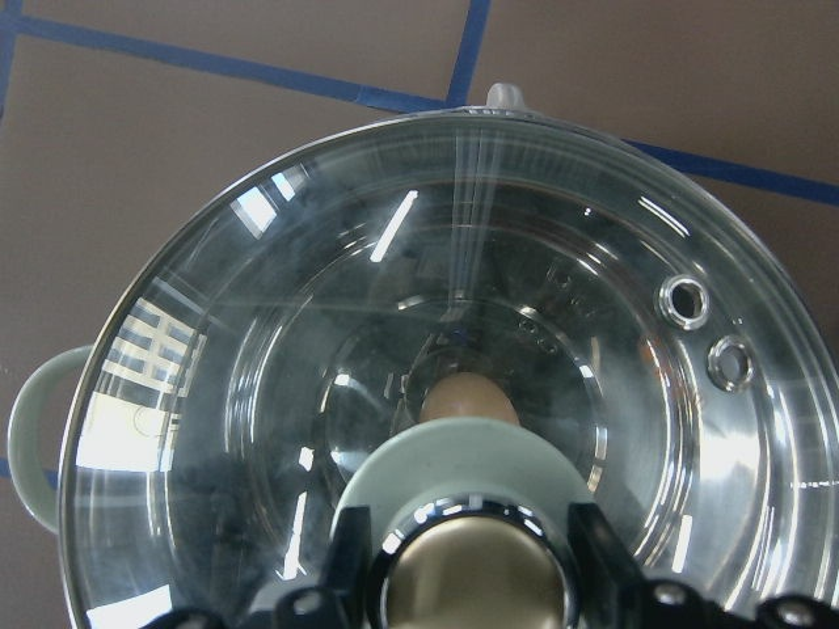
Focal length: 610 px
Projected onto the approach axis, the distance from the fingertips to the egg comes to 0.105m.
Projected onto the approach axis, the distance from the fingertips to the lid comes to 0.103m.
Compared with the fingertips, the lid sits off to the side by 0.064m left.
